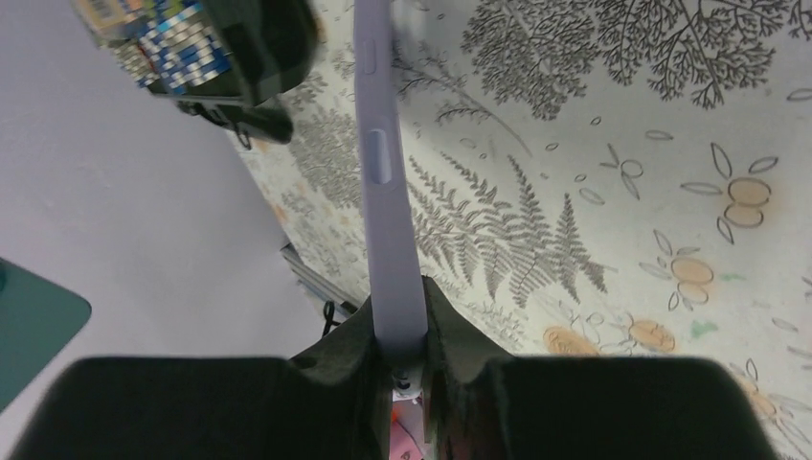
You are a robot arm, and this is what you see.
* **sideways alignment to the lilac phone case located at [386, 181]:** left: 0.5 centimeters
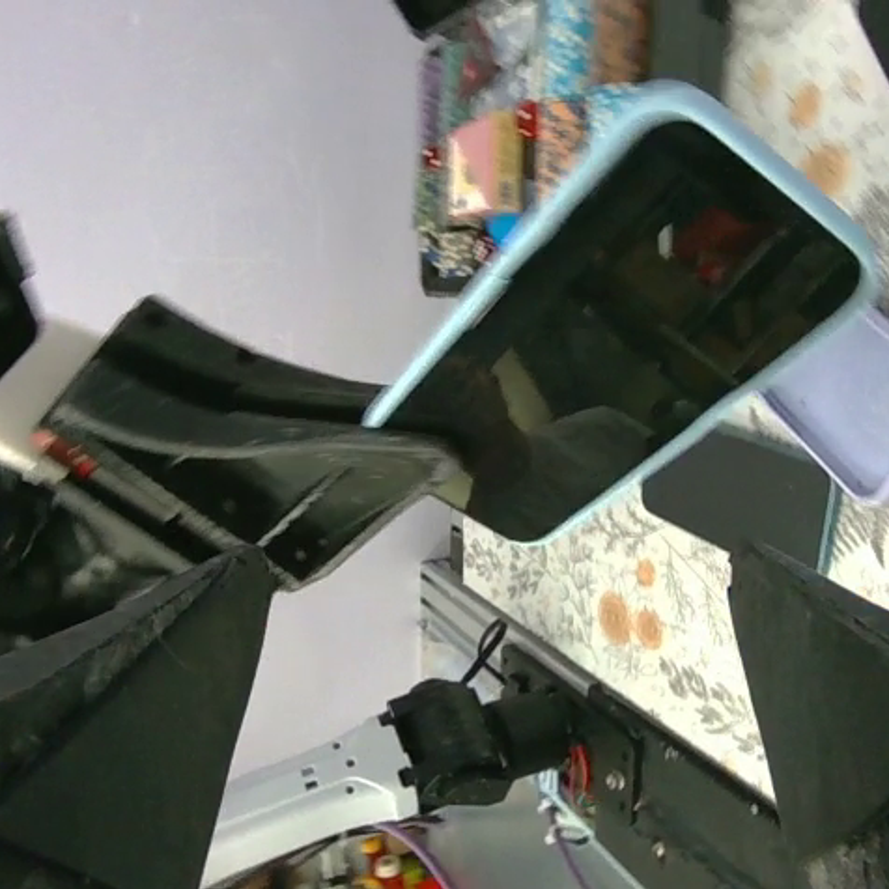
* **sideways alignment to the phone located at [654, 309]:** right: 3.9 centimeters
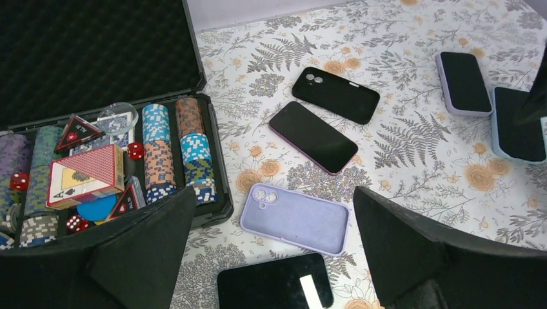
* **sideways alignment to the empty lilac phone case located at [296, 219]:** right: 3.3 centimeters
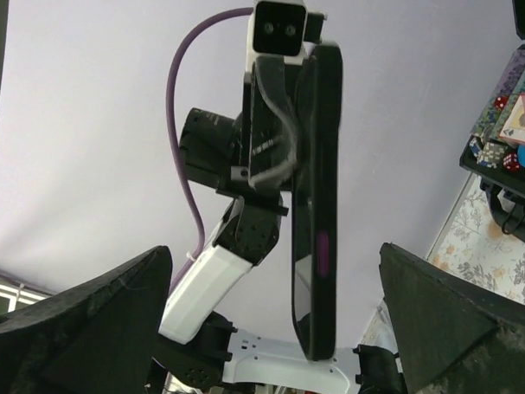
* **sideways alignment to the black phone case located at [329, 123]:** right: 2.4 centimeters
